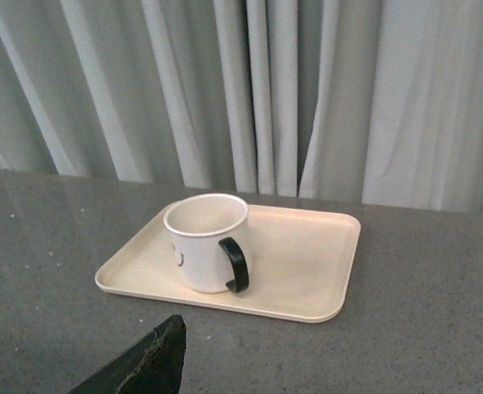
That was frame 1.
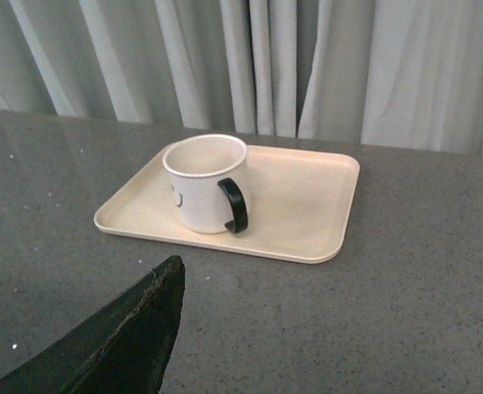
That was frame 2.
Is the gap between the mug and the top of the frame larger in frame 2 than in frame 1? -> no
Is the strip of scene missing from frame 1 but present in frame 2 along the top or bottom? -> bottom
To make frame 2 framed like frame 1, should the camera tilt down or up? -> up
